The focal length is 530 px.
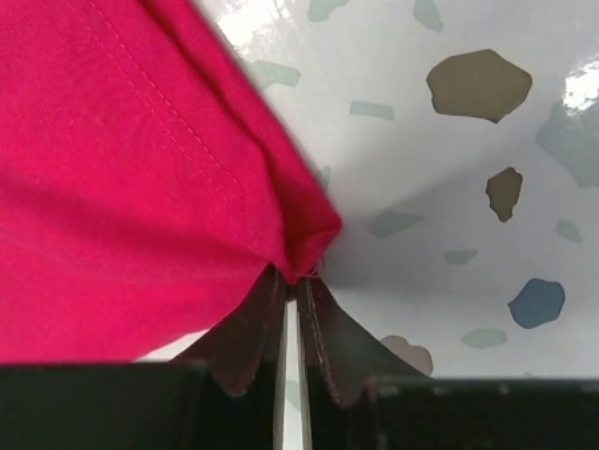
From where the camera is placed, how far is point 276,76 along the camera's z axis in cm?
12.7

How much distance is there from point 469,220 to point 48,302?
15.5 cm

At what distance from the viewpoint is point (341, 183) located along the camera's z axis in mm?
135

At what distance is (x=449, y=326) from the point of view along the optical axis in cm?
14.4

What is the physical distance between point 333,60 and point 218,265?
6.8cm

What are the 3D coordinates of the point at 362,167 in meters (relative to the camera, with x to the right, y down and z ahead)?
(0.016, -0.014, 0.131)

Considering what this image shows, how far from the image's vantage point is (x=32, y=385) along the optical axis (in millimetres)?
33

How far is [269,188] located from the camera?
0.448ft

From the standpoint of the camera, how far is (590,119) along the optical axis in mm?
108

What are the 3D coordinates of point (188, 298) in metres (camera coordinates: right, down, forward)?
(-0.035, 0.024, 0.168)

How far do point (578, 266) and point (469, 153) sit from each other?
1.50 inches

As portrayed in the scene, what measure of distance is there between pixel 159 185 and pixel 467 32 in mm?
91

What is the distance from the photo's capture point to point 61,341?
0.666ft

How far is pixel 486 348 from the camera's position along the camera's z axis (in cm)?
14.3

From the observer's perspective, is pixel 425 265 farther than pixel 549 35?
Yes

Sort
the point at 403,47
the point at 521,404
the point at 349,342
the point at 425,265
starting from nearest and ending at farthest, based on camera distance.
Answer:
the point at 521,404 < the point at 349,342 < the point at 403,47 < the point at 425,265

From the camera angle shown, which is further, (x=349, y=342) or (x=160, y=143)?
(x=160, y=143)

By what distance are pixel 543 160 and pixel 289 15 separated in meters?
0.066

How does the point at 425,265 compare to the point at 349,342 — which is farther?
the point at 425,265

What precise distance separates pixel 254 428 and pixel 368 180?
78 millimetres

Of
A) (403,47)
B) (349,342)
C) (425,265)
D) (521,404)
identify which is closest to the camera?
(521,404)

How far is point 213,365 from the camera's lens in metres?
0.079

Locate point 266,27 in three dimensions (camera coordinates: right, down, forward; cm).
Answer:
(-0.8, -4.7, 12.2)
